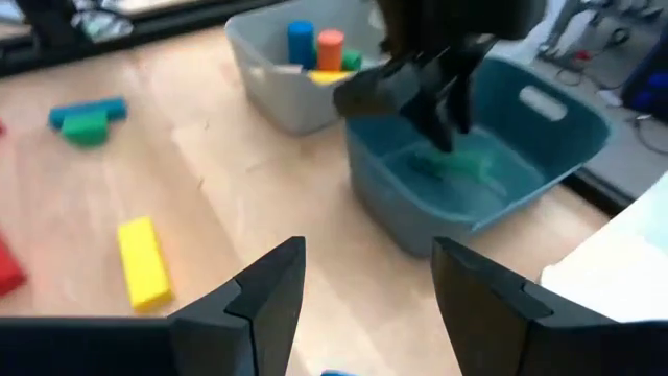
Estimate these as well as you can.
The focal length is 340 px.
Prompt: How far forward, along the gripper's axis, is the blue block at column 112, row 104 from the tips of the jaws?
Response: 28.5 cm

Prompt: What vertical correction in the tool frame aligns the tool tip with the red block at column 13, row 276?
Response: down: 8.9 cm

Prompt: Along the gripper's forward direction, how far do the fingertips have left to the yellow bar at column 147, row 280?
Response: 10.7 cm

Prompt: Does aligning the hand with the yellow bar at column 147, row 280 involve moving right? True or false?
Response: false

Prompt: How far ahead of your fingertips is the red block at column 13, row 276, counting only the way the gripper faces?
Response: 10.9 cm

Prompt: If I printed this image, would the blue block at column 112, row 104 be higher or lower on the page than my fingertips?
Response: higher

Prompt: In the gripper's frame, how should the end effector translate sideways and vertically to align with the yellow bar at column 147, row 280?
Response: left: 14.7 cm and down: 9.1 cm

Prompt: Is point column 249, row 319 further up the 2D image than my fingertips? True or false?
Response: false

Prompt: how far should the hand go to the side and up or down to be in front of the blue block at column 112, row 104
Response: left: 26.0 cm and up: 1.3 cm

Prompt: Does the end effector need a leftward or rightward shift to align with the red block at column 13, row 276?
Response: left

